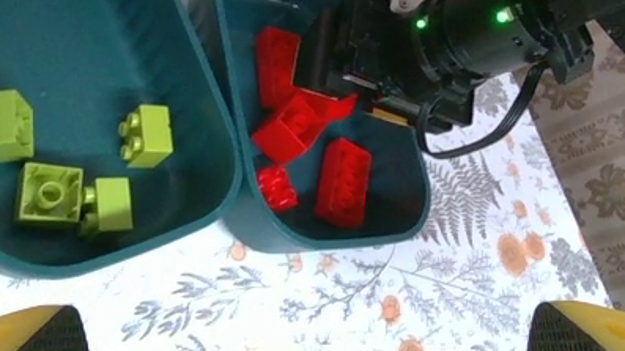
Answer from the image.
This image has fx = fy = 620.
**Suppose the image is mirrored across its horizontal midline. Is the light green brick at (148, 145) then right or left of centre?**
left

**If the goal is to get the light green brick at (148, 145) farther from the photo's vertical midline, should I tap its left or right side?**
right

